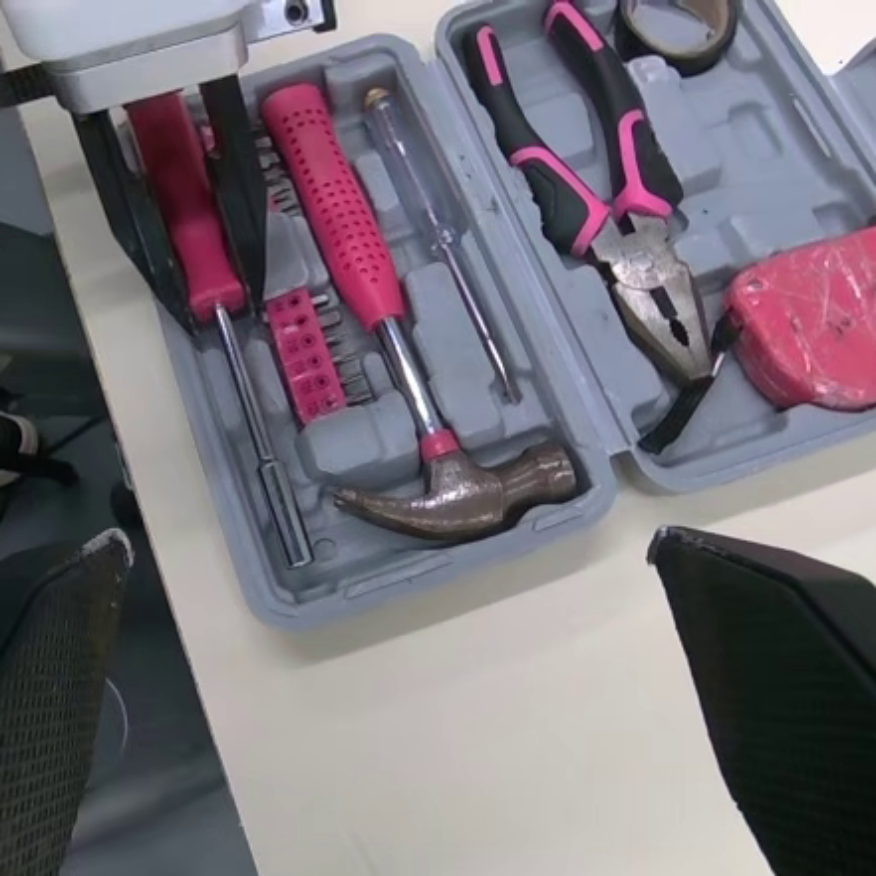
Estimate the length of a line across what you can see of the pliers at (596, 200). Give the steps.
Physical span ≈ 4.8 cm
Edges: (542, 228), (669, 165)
Span in the image = √((669 - 542)² + (228 - 165)²) = 142 px
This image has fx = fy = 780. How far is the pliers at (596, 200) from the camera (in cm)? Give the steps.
Distance = focal length × physical span / span in the image = 780 × 4.8 / 142 = 26.4 cm
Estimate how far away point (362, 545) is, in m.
0.249
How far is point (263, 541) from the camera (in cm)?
25.0
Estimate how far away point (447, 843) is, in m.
0.231
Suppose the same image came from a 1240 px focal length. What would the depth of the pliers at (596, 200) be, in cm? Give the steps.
Distance = focal length × physical span / span in the image = 1240 × 4.8 / 142 = 41.9 cm
